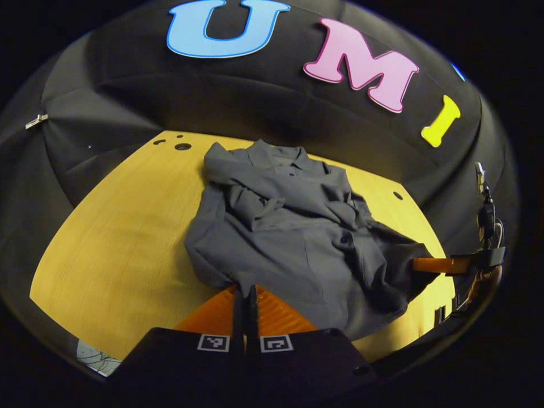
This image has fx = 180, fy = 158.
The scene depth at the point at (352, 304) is 23.1 cm.
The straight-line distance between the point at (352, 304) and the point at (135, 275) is 33.9 cm.
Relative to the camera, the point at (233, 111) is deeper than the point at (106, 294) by 35.2 cm.
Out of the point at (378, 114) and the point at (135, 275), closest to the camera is the point at (135, 275).
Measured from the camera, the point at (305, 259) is 28.3 cm away.
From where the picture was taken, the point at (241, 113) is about 50.4 cm away.
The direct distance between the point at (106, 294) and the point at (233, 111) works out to 60.7 cm.
